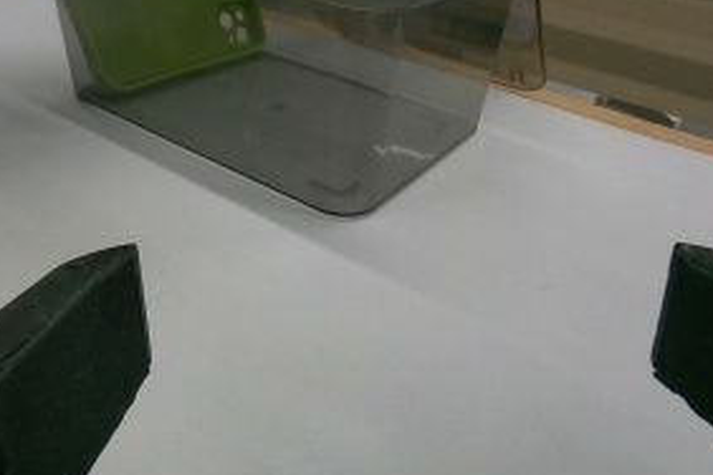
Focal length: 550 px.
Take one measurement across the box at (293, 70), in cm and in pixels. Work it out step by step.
Real size ≈ 33.3 cm
Opposite edges: (72, 70), (539, 70)
Size in pixels = 539 - 72 = 467 px
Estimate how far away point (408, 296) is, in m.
0.227
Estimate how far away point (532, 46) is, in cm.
40.2
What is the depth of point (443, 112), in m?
0.299
